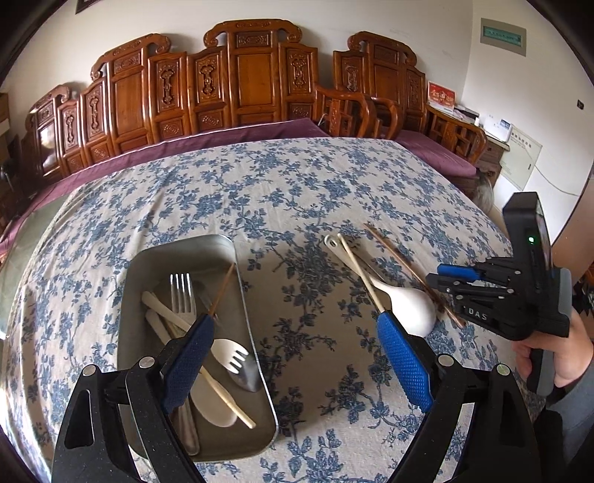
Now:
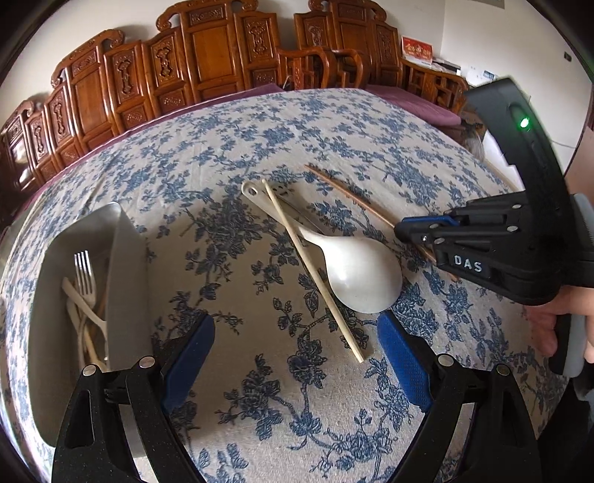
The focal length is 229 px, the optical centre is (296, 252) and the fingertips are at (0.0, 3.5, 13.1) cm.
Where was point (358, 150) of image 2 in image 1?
[402, 212]
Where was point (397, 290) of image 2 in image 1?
[433, 325]
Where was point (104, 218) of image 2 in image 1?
[203, 245]
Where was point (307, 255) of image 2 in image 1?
[376, 297]
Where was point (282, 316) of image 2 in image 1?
[362, 339]
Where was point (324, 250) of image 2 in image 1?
[390, 295]
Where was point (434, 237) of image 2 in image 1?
[456, 292]
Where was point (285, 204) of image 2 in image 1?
[356, 256]
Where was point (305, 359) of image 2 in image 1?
[379, 367]
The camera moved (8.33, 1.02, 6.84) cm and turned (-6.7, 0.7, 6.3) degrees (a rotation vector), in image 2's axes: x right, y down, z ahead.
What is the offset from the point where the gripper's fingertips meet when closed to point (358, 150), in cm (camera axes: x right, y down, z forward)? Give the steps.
In image 1: (402, 212)
Lens distortion: too large to triangulate
Estimated depth: about 29.3 cm
Right of the camera: about 8.8 cm
Down from the camera: about -14.6 cm
From the fingertips = (right, down, depth) - fingertips = (8.8, -14.6, 29.3) - (0.0, 3.5, 13.1) = (8.8, -18.1, 16.2) cm
Between the fingers? no
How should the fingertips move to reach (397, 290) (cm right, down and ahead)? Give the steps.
In image 1: (433, 325)
Lens distortion: too large to triangulate
Estimated depth: about 15.3 cm
Right of the camera: about 7.3 cm
Down from the camera: about 2.7 cm
From the fingertips = (right, down, depth) - fingertips = (7.3, 2.7, 15.3) - (0.0, 3.5, 13.1) = (7.3, -0.8, 2.2) cm
Between the fingers? no
